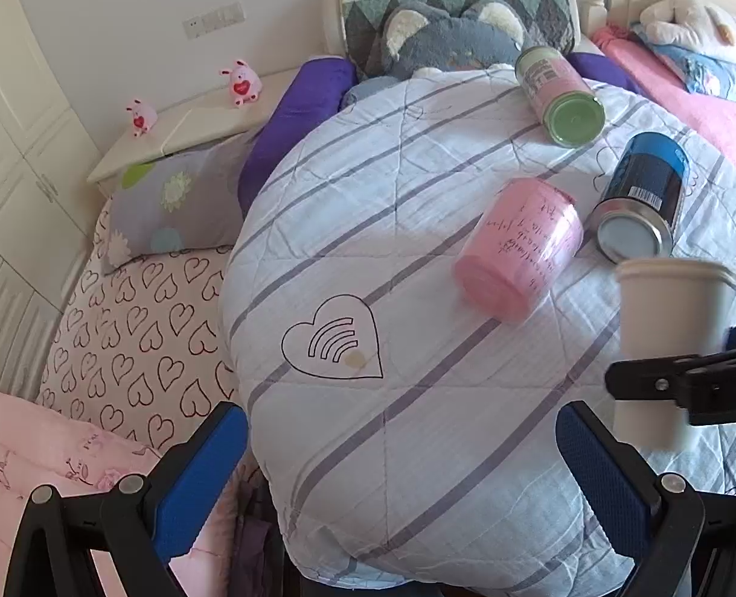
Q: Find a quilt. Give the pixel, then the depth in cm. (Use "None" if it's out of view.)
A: (x=408, y=443), 18.9 centimetres
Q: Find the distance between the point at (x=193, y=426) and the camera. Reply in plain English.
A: Around 68.1 centimetres.
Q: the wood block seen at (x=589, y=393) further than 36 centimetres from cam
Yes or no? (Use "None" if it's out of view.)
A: None
